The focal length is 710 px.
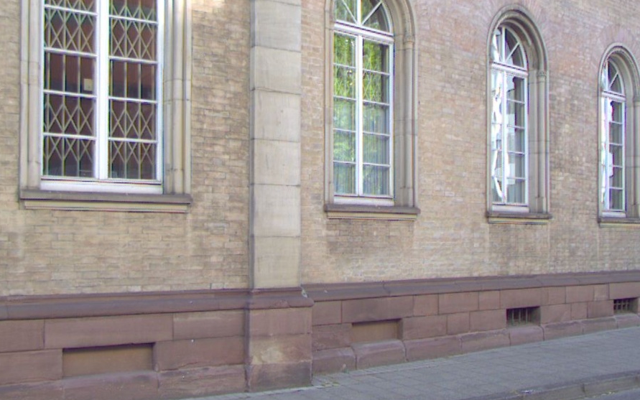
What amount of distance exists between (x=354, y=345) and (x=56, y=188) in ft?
12.4

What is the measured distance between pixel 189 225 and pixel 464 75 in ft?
15.7

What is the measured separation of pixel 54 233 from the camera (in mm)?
5901

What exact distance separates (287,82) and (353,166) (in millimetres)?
1747

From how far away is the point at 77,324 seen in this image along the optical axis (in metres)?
5.90

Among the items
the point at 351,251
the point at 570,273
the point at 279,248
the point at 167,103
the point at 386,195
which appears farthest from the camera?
the point at 570,273

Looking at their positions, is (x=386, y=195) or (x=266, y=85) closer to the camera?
(x=266, y=85)

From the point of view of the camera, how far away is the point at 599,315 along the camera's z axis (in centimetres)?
1169

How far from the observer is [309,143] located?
7.80m

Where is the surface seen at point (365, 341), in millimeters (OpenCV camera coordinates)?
(524, 1577, 8218)

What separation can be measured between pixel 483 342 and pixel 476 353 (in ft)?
2.63

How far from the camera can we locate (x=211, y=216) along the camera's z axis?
672 centimetres

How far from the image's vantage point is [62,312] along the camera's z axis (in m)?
5.86

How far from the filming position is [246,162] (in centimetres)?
696

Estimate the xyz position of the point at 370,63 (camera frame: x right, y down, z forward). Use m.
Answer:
(0.64, -1.67, 9.18)

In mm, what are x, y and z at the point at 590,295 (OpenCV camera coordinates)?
(4256, 1463, 11648)

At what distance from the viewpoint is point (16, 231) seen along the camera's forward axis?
575 cm

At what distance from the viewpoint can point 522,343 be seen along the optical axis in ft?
31.7

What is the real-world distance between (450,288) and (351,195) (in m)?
1.87

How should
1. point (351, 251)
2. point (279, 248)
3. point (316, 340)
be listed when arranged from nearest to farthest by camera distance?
1. point (279, 248)
2. point (316, 340)
3. point (351, 251)

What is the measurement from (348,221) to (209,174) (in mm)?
2056
